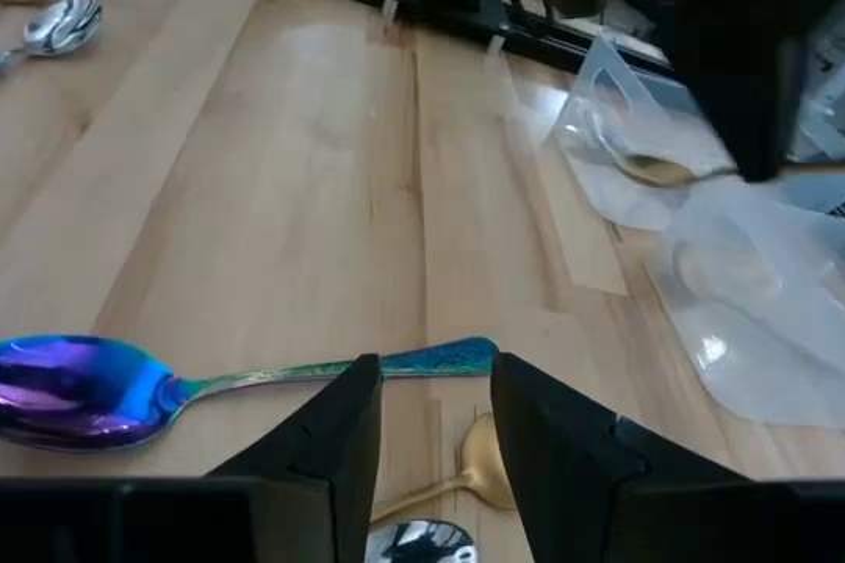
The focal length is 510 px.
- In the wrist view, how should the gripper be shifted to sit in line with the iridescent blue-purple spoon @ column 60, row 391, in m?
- 0.113 m left; 0.029 m down
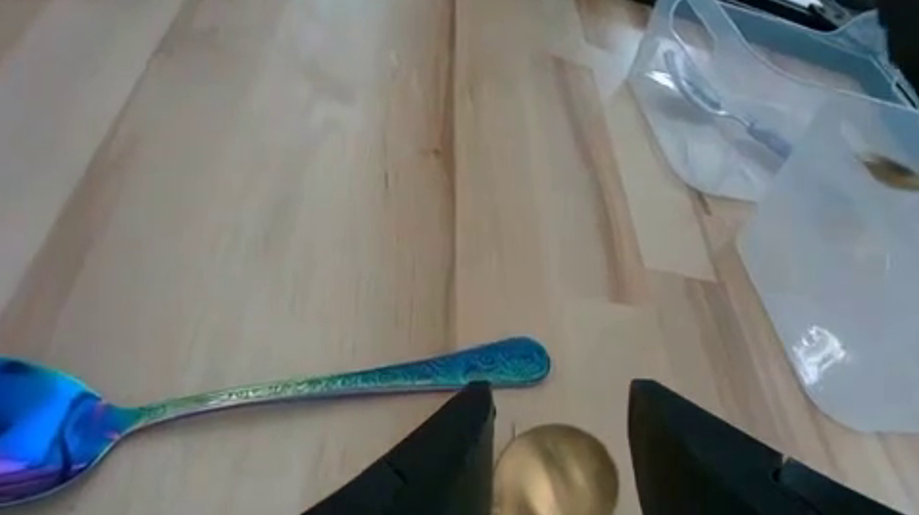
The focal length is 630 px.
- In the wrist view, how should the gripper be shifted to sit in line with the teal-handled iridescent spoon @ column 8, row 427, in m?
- 0.131 m left; 0.026 m down
